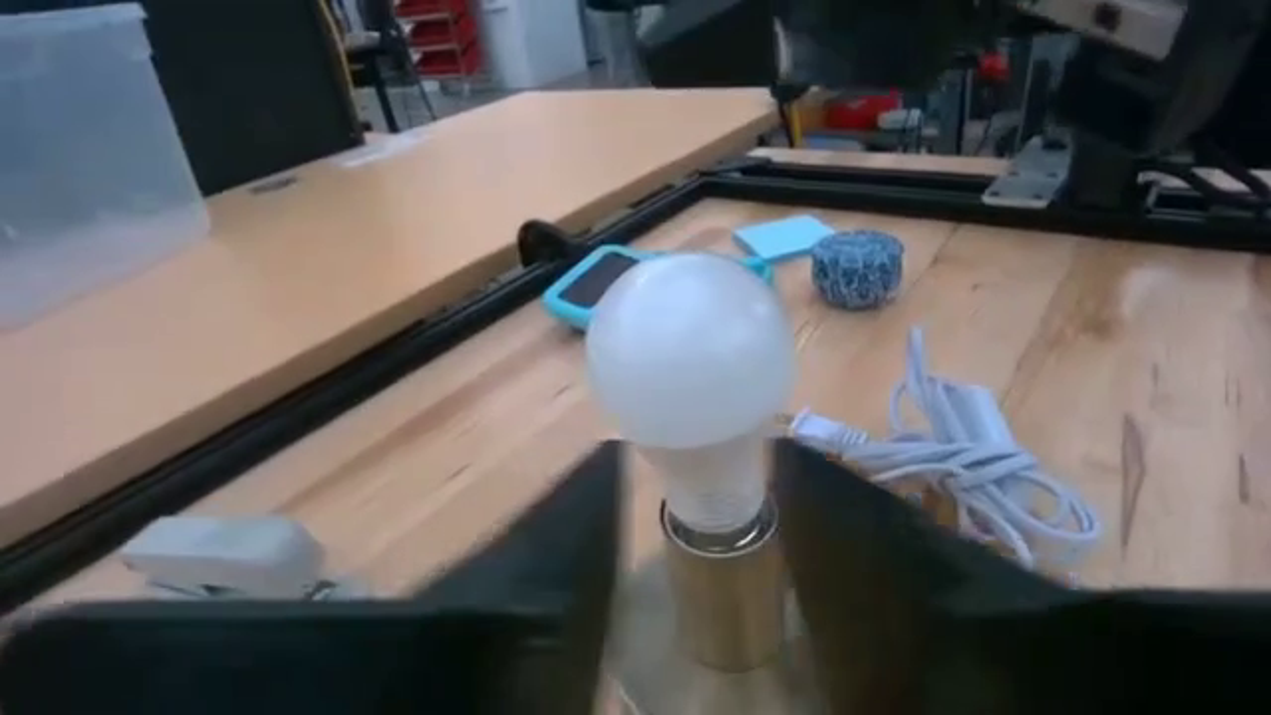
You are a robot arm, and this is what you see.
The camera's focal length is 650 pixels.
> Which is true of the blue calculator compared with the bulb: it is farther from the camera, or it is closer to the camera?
Farther
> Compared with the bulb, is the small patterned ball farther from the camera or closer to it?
Farther
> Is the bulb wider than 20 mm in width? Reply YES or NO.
YES
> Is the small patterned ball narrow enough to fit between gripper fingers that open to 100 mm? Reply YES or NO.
YES
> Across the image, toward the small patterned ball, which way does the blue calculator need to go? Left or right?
Right
